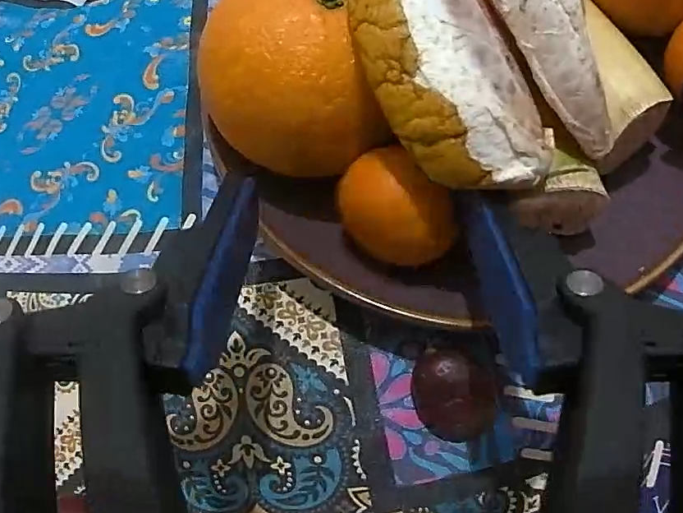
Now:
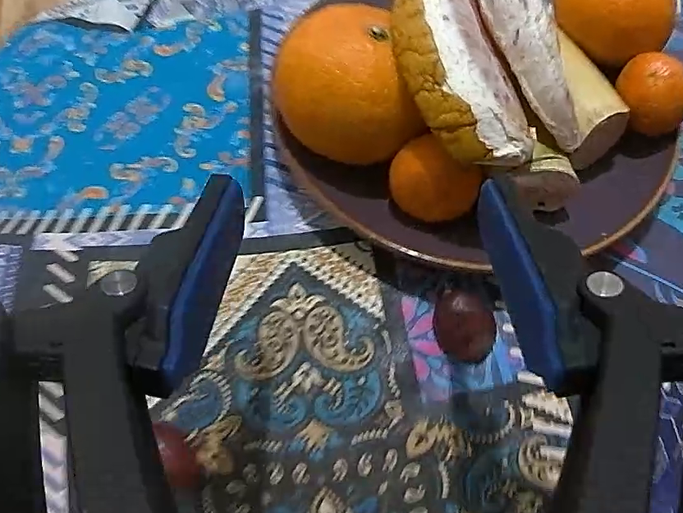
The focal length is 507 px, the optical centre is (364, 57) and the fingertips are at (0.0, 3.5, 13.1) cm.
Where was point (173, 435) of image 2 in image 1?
out of view
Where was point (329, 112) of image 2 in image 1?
[259, 106]
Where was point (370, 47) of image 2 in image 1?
[317, 18]
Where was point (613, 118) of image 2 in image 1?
[653, 109]
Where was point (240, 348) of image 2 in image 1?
[170, 409]
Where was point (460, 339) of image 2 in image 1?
[447, 411]
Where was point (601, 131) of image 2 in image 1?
[637, 126]
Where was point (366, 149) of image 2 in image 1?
[309, 159]
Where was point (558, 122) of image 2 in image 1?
[584, 121]
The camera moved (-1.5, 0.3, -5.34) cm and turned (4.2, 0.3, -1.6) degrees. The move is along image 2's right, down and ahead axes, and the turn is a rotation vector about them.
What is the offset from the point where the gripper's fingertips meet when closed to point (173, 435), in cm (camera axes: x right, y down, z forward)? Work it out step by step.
Same point in image 1: out of view, so can't triangulate
Depth by eye ≈ 12.1 cm
Right of the camera ≈ -6.2 cm
Down from the camera ≈ 12.2 cm
From the fingertips = (right, down, depth) - fingertips = (-6.2, 12.2, 12.1) - (0.0, 3.5, 13.1) = (-6.2, 8.7, -1.0) cm
Between the fingers? no
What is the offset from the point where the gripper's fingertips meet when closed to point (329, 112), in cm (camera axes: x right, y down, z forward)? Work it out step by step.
Same point in image 1: (259, 106)
Lens distortion: small
Without the rotation = (259, 106) rotated by (-4.2, -0.3, 1.6) degrees = (253, 141)
Disparity in x = 253 - 329 = -76 px
Pixels from centre = 253 - 364 = -111 px
Depth = (focal length · move right - pixels from centre · move ahead) / disparity = (507 · (-1.5) - (-111) · (-5.34)) / (-76) = (-760.5 - 592.74) / (-76) = -1353.24 / (-76) = 17.8 cm
Right of the camera = (x - centre x) · depth / focal length = (329 - 364) · 17.8 / 507 = -1.2 cm
Down from the camera = (y - centre y) · depth / focal length = (112 - 57) · 17.8 / 507 = 1.9 cm
From the fingertips = (right, down, depth) - fingertips = (-1.2, 1.9, 17.8) - (0.0, 3.5, 13.1) = (-1.2, -1.6, 4.7) cm
Between the fingers? no
